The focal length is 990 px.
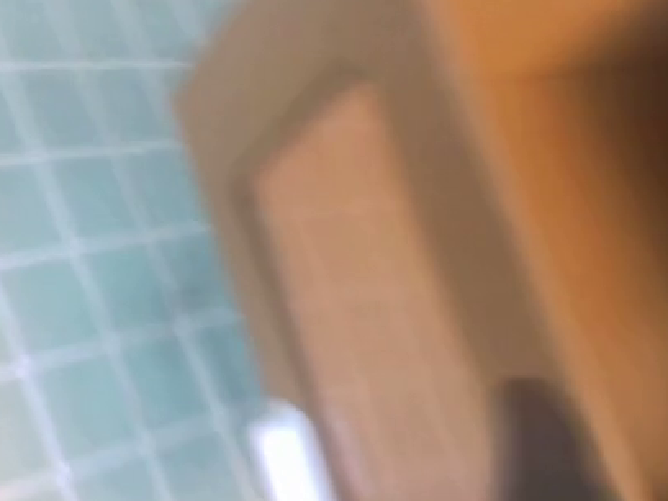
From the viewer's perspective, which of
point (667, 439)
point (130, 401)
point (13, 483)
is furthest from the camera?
point (130, 401)

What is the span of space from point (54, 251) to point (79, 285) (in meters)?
0.018

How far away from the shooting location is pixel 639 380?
382 millimetres

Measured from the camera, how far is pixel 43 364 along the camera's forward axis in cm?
40.8

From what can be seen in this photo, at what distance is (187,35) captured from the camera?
0.538 metres

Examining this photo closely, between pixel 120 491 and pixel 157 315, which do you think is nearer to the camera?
pixel 120 491

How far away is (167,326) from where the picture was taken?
17.77 inches

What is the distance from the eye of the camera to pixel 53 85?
469 mm

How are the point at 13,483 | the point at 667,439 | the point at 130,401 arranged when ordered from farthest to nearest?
the point at 130,401 → the point at 13,483 → the point at 667,439

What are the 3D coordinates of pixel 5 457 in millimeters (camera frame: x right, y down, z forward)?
(-126, 80, 384)

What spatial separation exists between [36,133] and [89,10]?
85mm

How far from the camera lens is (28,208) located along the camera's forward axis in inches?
17.10

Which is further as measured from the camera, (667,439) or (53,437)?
(53,437)

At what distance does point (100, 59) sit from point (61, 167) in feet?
0.231

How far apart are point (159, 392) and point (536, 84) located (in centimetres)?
20.8

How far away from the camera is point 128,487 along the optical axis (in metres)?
0.408

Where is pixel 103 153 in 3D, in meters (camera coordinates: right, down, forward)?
(-0.109, -0.046, 0.470)

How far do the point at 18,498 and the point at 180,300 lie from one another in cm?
11.9

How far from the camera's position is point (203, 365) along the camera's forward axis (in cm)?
45.4

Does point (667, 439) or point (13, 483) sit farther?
point (13, 483)

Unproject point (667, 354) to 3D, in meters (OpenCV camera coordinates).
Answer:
(0.132, 0.041, 0.394)

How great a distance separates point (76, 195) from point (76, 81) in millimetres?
63

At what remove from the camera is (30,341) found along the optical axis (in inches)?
16.11
